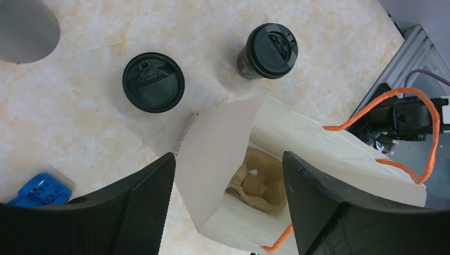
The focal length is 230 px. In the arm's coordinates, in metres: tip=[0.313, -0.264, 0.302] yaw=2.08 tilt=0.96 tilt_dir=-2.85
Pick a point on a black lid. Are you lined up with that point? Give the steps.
Black lid: at (154, 79)
Where the gripper would land if lowered straight down: (182, 147)
Offset right in the picture ~ -0.051 m
Offset up in the picture ~ 0.108 m
Picture right, in the arm's axes = (cos(yaw), sin(yaw)) = (cos(2.08), sin(2.08)) = (-0.487, 0.873)
Picture up, in the arm's axes = (-sin(yaw), cos(yaw)) = (-0.873, -0.487)
Move = offset right * picture right + offset up * picture up = -0.051 * (-0.487, 0.873) + 0.108 * (-0.873, -0.487) = (-0.069, -0.097) m
Goal = tip + move = (0.313, -0.264) + (-0.069, -0.097) = (0.244, -0.361) m
Length of the move = sqrt((-0.069)**2 + (-0.097)**2) = 0.119 m
Lined up (within 0.02 m)? 0.119 >= 0.02, so no
